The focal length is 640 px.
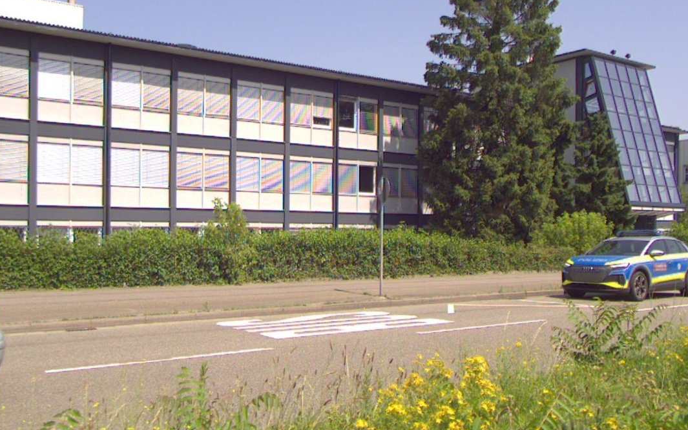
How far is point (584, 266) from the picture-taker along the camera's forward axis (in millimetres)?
17673

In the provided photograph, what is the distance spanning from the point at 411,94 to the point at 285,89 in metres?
9.23

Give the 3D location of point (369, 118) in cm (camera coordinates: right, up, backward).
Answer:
(144, 546, -3800)

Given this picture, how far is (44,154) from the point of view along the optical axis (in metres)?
26.5

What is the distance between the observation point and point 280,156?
1339 inches

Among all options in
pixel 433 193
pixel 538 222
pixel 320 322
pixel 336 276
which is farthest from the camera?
pixel 433 193

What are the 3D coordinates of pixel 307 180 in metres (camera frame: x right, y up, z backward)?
(-2.09, 1.84, -35.08)

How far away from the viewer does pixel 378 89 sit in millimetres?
37990

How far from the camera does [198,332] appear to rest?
9.37 metres

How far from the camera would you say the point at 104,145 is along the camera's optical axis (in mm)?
27905

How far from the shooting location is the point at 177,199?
3039 cm

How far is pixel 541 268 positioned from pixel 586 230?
422 cm

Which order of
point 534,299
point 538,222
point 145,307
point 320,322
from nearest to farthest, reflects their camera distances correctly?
point 320,322
point 145,307
point 534,299
point 538,222

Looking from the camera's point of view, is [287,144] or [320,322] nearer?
[320,322]

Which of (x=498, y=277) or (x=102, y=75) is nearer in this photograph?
(x=498, y=277)

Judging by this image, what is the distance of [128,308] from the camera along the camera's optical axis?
11149 mm

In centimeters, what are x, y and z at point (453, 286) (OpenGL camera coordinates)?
(281, -179, -1708)

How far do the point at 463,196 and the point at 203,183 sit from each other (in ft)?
43.0

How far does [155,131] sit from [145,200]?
318 cm

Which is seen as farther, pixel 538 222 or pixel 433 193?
pixel 433 193

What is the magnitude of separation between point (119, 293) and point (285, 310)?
12.2 feet

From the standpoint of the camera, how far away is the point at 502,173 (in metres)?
31.7

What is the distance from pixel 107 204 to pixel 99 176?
127 centimetres
